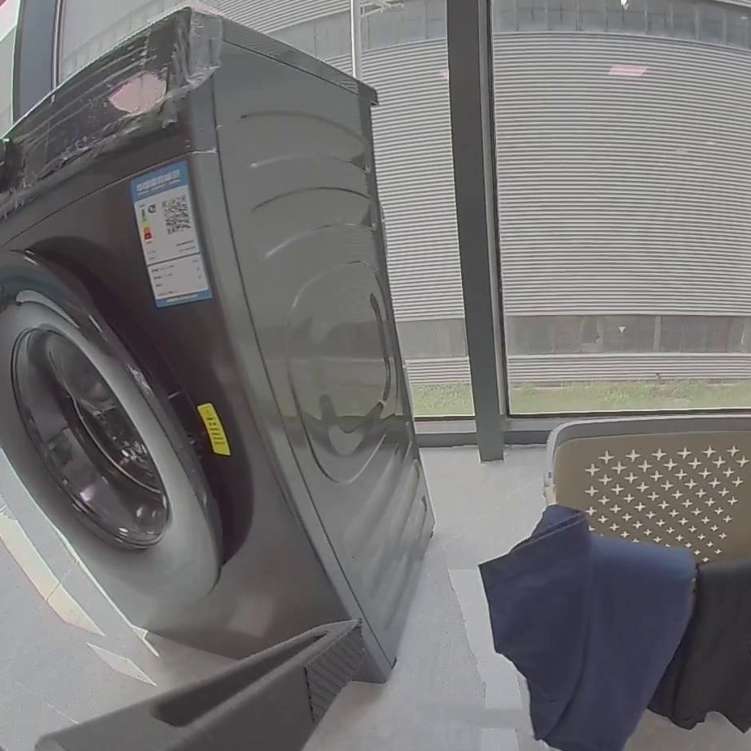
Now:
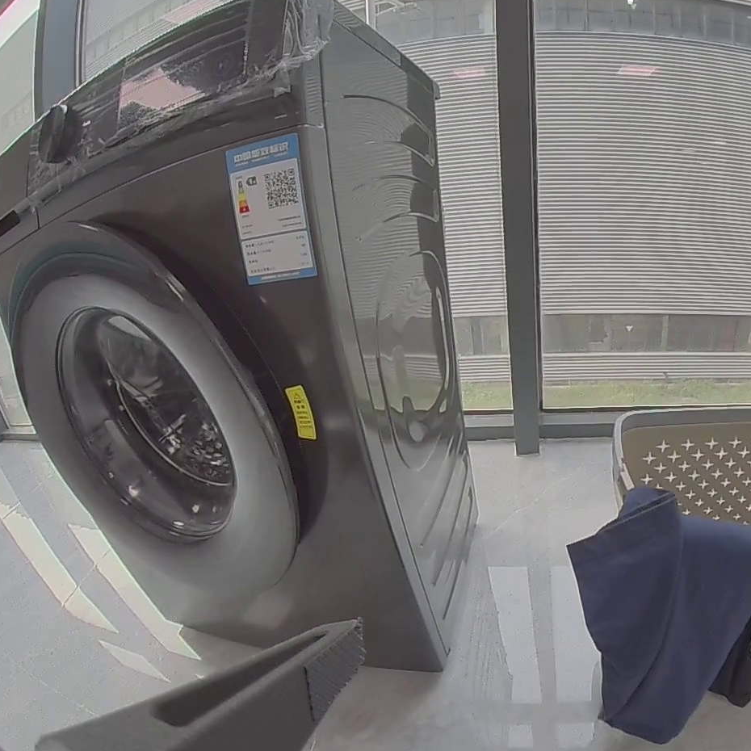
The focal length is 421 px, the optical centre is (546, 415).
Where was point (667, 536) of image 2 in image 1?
[575, 560]
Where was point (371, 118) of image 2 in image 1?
[282, 135]
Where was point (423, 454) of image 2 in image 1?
[355, 465]
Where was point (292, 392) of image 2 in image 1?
[204, 410]
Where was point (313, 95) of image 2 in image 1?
[203, 122]
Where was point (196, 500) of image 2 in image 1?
[141, 507]
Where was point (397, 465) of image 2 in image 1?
[318, 479]
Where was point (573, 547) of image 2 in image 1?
[484, 567]
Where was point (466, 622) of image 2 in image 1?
[415, 632]
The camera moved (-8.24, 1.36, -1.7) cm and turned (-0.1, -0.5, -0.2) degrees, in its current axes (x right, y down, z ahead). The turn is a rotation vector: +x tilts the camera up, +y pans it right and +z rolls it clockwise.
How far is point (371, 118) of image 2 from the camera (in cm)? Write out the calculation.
Same point in image 1: (282, 135)
Lens distortion: too large to triangulate
Depth by eye ≈ 33.7 cm
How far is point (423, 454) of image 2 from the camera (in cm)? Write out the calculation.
Same point in image 1: (355, 465)
Lens distortion: too large to triangulate
Depth by eye ≈ 53.3 cm
